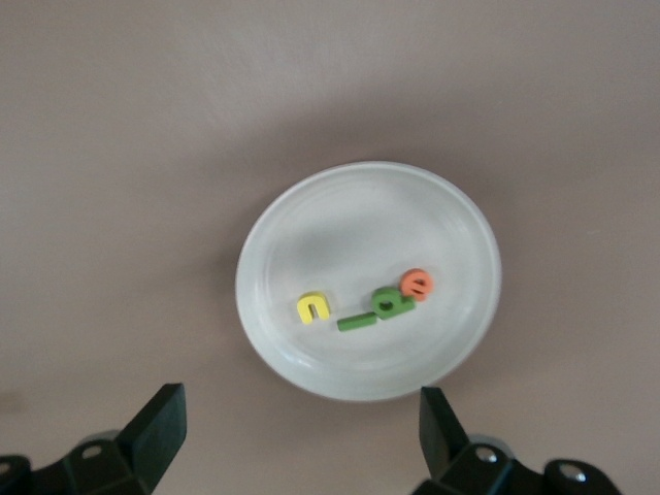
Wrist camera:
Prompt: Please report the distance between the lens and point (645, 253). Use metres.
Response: Around 0.323 metres.

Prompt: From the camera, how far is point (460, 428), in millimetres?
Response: Around 118 millimetres.

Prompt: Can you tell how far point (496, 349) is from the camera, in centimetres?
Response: Around 35.1 centimetres.

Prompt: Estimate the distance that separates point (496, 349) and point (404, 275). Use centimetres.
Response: Around 11.6 centimetres.

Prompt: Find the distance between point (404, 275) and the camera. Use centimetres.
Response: Around 31.7 centimetres.

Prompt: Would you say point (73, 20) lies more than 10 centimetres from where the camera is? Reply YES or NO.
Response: YES.

